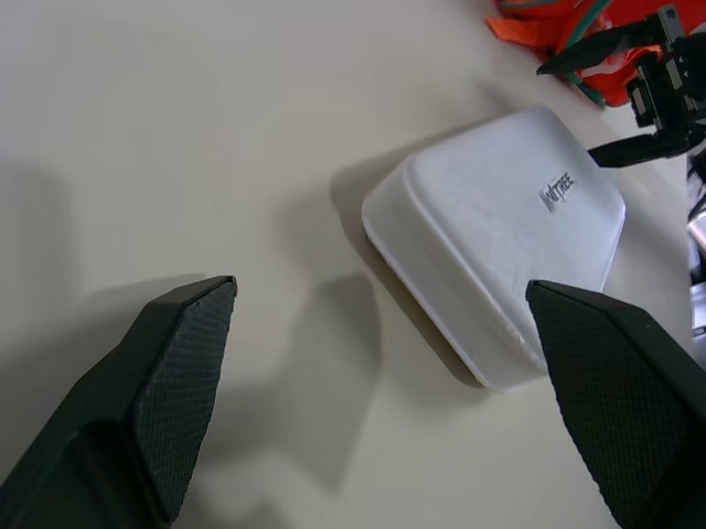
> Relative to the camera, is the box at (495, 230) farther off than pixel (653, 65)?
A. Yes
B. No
B
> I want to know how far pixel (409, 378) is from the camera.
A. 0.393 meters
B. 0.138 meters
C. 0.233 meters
B
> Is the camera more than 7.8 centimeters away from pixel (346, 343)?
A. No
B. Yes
B
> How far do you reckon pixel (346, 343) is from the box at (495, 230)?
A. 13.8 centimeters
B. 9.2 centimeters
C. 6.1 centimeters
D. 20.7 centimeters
C
